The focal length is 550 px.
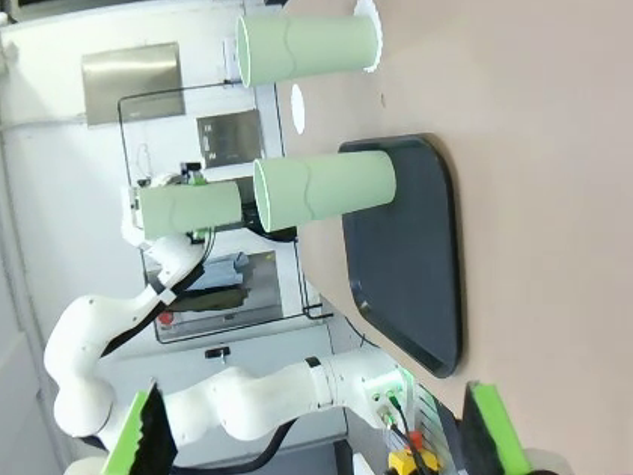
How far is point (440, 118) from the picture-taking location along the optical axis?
518 mm

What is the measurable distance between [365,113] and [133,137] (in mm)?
3758

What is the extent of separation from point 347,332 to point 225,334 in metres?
1.051

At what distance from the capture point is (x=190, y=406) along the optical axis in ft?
3.369

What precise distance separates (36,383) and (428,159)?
4337 mm

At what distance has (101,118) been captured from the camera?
4005 mm

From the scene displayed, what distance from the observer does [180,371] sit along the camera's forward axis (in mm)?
4401

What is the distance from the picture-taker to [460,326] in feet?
1.770

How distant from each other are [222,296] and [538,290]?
158.18 inches

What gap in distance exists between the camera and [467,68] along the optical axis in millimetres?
453

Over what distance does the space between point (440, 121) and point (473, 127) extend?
5.9 cm

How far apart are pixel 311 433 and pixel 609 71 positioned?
4823mm

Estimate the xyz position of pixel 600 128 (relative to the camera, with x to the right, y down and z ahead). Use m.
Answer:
(0.182, -0.070, 0.314)

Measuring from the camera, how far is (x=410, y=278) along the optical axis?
0.645 m

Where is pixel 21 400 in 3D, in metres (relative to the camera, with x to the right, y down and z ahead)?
(-2.186, 1.201, 3.528)

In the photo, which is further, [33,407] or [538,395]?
[33,407]

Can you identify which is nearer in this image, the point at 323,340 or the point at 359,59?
the point at 359,59

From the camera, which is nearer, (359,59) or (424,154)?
(424,154)

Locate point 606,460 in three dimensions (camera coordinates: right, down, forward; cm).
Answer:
(21.5, 16.3, 34.1)

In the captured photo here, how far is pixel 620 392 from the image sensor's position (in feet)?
1.064

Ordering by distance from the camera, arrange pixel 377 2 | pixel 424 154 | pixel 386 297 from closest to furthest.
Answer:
pixel 424 154 < pixel 377 2 < pixel 386 297

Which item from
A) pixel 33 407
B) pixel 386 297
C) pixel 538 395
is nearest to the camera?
pixel 538 395

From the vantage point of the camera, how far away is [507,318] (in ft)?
1.513
